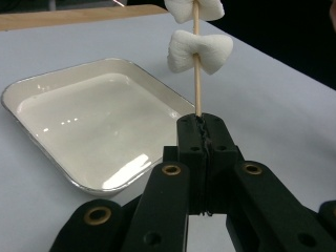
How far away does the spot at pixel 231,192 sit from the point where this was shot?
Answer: Roughly 0.074 m.
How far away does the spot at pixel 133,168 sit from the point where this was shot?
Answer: Roughly 0.200 m.
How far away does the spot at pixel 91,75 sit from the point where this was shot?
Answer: Roughly 0.274 m.
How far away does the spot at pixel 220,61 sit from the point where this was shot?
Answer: Roughly 0.163 m.
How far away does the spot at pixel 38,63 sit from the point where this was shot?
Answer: Roughly 0.277 m.
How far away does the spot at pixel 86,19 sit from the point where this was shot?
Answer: Roughly 0.433 m.
